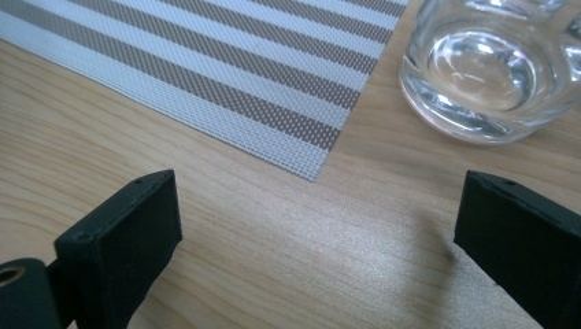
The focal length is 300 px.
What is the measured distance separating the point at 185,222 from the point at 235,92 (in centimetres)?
6.1

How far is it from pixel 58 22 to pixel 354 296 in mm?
192

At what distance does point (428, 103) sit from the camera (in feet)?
0.410

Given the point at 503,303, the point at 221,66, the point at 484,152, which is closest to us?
the point at 503,303

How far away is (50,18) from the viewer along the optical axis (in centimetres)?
15.5

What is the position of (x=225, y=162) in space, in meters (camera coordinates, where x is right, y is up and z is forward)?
(-0.025, 0.001, 0.117)

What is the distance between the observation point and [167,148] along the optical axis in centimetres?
12.0

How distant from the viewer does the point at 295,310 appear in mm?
93

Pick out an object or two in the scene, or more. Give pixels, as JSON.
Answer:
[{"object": "clear glass", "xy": [489, 76]}]

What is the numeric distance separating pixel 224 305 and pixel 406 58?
0.123 metres

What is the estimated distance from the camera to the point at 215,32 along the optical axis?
150mm

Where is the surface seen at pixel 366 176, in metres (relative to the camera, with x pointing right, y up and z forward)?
(0.030, -0.004, 0.114)

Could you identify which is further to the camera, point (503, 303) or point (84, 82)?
point (84, 82)

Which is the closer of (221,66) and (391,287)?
(391,287)

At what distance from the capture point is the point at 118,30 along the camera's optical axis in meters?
0.151

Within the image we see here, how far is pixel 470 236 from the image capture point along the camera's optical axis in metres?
0.082

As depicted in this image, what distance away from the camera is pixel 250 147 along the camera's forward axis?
12.0 cm

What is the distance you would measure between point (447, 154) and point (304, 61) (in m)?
0.075
